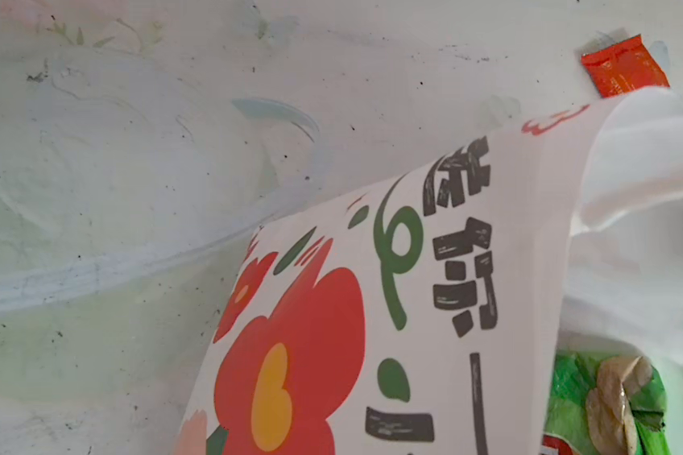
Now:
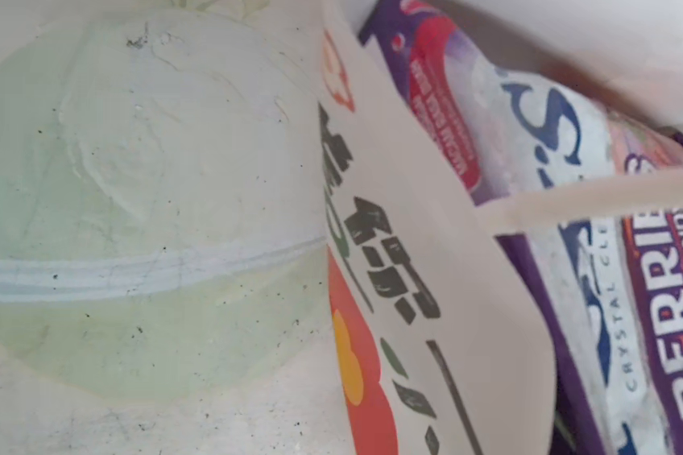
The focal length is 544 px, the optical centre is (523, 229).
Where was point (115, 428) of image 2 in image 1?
[41, 431]
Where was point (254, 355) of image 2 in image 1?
[178, 346]
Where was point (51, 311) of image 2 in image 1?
out of view
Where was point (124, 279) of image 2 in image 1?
[40, 288]
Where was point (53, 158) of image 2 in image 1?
out of view
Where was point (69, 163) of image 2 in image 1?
out of view
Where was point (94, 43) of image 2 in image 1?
out of view
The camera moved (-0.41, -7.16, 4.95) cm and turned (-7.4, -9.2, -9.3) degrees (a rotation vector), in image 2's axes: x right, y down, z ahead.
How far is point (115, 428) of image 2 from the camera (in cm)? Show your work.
In image 1: (41, 431)
Lens distortion: small, but non-square pixels can throw off triangulation
Estimated depth ~ 26.8 cm
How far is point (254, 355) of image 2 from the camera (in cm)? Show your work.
In image 1: (178, 346)
Lens distortion: small, but non-square pixels can throw off triangulation
Estimated depth ~ 29.4 cm
